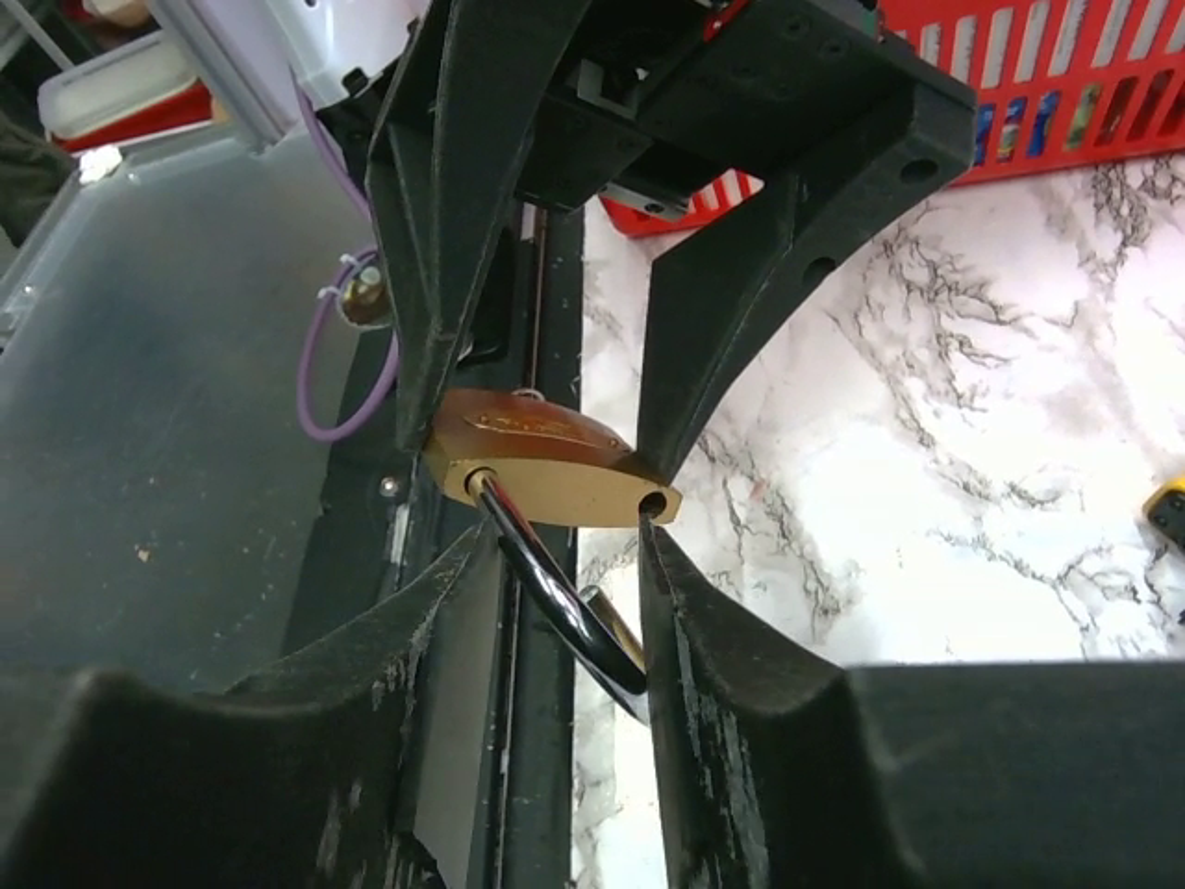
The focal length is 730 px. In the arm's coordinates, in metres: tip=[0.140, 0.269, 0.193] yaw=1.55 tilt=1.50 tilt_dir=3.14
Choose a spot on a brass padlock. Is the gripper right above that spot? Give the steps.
Brass padlock: at (561, 463)
Spot straight below the gripper: (702, 754)
Gap right in the picture ≈ -0.007 m
Gap up in the picture ≈ 0.030 m
Picture right, in the arm's axes = (cos(yaw), sin(yaw)) = (cos(1.55), sin(1.55)) = (0.021, 1.000)
Picture up, in the arm's axes = (-sin(yaw), cos(yaw)) = (-1.000, 0.021)
Move = gap right · picture right + gap up · picture up = -0.007 · (0.021, 1.000) + 0.030 · (-1.000, 0.021) = (-0.030, -0.006) m
New position = tip + move = (0.140, 0.269) + (-0.030, -0.006) = (0.110, 0.263) m
Length of the move = √((-0.030)² + (-0.006)²) = 0.031 m
Lined up (within 0.02 m)? 0.031 ≥ 0.02, so no
